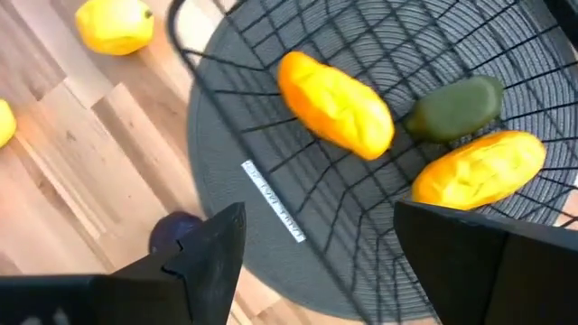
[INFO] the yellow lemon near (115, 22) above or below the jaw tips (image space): above
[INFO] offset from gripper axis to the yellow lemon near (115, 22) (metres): left by 0.17, up by 0.08
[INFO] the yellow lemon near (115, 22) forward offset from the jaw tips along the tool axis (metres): 0.18
